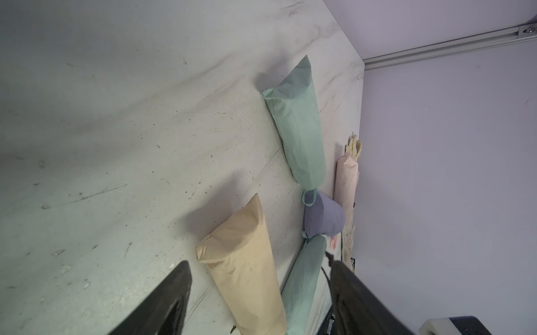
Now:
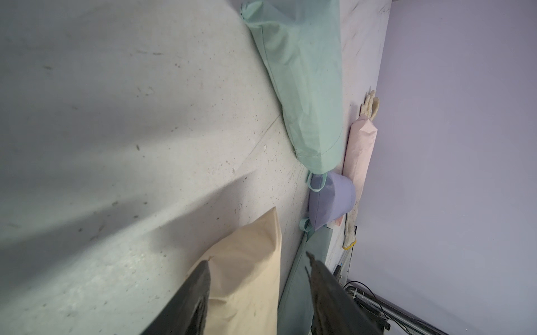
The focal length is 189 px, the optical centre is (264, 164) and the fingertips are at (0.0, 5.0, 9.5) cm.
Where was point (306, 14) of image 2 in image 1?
[295, 94]
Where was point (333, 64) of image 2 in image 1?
[312, 117]
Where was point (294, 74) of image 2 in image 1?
[290, 122]
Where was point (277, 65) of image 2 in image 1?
[280, 117]
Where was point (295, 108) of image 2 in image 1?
[291, 142]
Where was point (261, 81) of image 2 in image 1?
[270, 126]
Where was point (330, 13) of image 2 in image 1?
[308, 92]
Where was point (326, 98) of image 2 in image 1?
[309, 137]
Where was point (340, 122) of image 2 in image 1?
[322, 152]
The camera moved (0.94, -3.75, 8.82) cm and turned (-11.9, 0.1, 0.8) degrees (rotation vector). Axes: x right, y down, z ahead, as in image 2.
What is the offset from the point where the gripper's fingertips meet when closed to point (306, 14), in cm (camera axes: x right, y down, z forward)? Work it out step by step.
In image 1: (295, 94)
Lens distortion: small
Corrected for the turn = (295, 94) rotated by (11.9, -0.1, -0.8) degrees = (297, 44)
Shift in y = 44 - 14 = 30 px
Pixels from centre = 44 - 164 = -120 px
Depth = (focal length * move down - pixels from centre * move ahead) / shift = (189 * (-3.75) - (-120) * 8.82) / 30 = (-708.75 - (-1058.4)) / 30 = 349.65 / 30 = 11.7 cm
Right of the camera ≈ 2.6 cm
Down from the camera ≈ -8.7 cm
Offset = (right, down, depth) - fingertips = (2.6, -8.7, 11.7) - (0.0, 5.0, 9.5) = (2.6, -13.7, 2.2) cm
Between the fingers? no
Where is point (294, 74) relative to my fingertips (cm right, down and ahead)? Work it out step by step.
In image 1: (290, 122)
Lens distortion: small
Corrected for the turn = (290, 122) rotated by (11.9, -0.1, -0.8) degrees = (291, 78)
Shift in y = 78 - 74 = 4 px, too small to triangulate
Estimated depth ≈ 13.4 cm
Right of the camera ≈ 2.2 cm
Down from the camera ≈ -6.1 cm
Offset = (right, down, depth) - fingertips = (2.2, -6.1, 13.4) - (0.0, 5.0, 9.5) = (2.2, -11.1, 3.9) cm
Between the fingers? no
